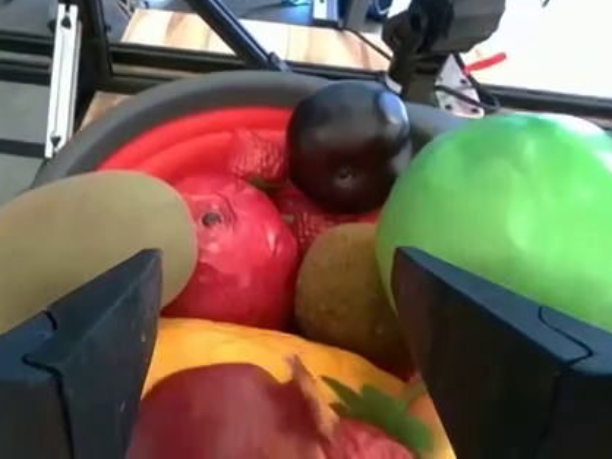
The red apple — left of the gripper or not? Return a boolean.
True

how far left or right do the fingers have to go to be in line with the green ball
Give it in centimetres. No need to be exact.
6 cm to the right to line up with the green ball.

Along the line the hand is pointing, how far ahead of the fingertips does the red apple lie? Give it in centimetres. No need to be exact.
Around 7 cm forward.

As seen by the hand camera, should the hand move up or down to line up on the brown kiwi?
It has to go down to point at the brown kiwi.

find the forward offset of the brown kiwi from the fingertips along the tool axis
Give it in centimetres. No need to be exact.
That'd be 5 cm.

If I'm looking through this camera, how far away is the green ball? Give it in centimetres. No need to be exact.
Around 12 cm.

